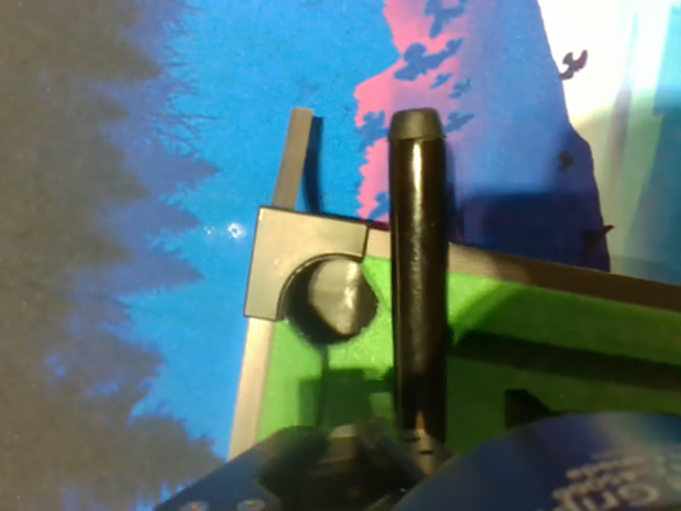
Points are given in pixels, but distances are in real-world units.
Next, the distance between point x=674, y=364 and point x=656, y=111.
It's about 128 millimeters.
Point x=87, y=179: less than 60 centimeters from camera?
yes
